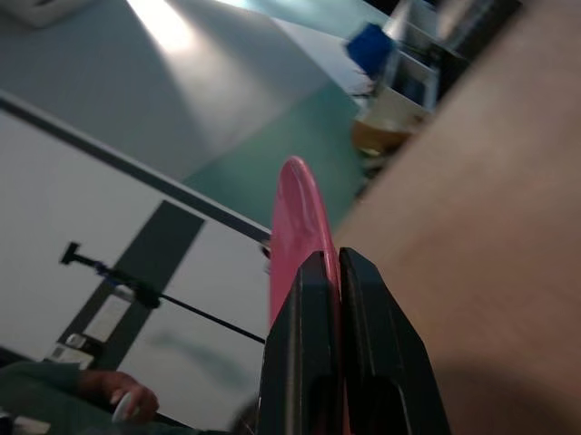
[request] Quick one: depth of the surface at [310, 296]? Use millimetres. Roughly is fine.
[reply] 77
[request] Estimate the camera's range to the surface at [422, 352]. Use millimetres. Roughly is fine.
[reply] 69
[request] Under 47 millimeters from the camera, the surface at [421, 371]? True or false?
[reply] false
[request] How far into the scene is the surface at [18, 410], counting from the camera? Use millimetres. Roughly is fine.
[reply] 849
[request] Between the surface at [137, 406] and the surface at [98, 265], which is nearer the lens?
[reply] surface at [137, 406]
